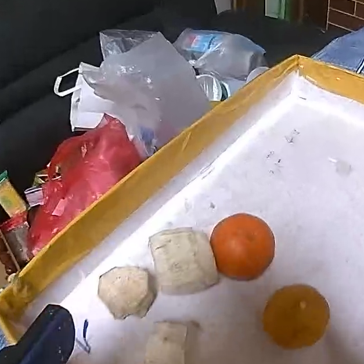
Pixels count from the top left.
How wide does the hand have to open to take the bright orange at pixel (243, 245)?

Approx. 3.4 cm

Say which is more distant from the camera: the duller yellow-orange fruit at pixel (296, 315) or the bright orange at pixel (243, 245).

The bright orange

